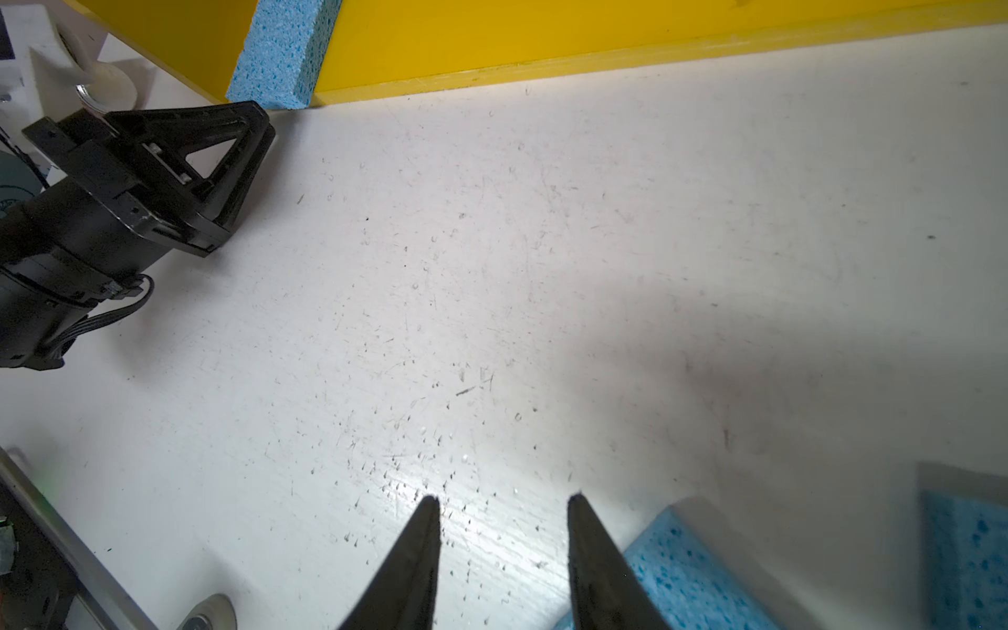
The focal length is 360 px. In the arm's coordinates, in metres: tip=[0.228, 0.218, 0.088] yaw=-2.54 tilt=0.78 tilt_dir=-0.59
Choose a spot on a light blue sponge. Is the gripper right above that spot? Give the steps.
Light blue sponge: at (274, 77)
Where the gripper would land: (557, 464)
Error right in the image ≈ -0.191 m
Error up in the image ≈ 0.243 m
Image right, in the arm's axes = (cos(yaw), sin(yaw)) = (cos(-2.54), sin(-2.54)) = (-0.824, -0.566)
Image up, in the arm's axes = (-sin(yaw), cos(yaw)) = (0.566, -0.824)
Move = error right × image right + error up × image up = -0.191 × (-0.824, -0.566) + 0.243 × (0.566, -0.824) = (0.295, -0.092) m
Goal = tip + move = (0.228, 0.218) + (0.295, -0.092) = (0.523, 0.126) m
Length of the move = √(0.295² + (-0.092)²) = 0.309 m
Lined up (within 0.02 m)? 0.309 ≥ 0.02, so no
